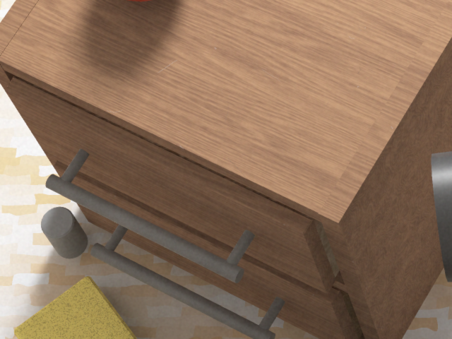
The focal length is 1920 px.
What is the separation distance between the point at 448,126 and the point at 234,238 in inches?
6.58

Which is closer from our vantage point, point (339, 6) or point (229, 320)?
point (339, 6)

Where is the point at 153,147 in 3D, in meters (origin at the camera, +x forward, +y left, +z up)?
(1.281, 0.048, 0.014)

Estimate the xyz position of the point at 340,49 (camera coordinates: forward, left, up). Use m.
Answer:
(1.266, -0.076, 0.079)

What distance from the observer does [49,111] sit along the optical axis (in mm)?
1310

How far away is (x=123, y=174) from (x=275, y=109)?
14.3 centimetres

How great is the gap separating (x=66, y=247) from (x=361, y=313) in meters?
0.27

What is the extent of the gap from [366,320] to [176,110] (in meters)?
0.22

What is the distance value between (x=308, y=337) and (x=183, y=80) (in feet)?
0.91

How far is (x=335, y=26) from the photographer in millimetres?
1274

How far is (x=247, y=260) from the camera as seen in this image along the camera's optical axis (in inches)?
53.79

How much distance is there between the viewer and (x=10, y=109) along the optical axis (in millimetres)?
1601

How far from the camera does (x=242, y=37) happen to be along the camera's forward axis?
1.28m

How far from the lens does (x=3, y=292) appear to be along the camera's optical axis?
1529mm

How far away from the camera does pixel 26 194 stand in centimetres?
156.3

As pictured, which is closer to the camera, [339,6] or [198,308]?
[339,6]

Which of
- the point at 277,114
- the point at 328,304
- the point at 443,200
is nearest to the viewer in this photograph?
the point at 443,200

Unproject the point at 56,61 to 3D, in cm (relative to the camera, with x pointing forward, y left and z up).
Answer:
(130.5, 11.5, 7.4)

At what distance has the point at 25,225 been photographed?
1.55m

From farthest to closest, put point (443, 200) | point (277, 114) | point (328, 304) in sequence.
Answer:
1. point (328, 304)
2. point (277, 114)
3. point (443, 200)

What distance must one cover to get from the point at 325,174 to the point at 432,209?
0.17 meters

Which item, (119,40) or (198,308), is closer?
(119,40)

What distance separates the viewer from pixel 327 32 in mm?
1273
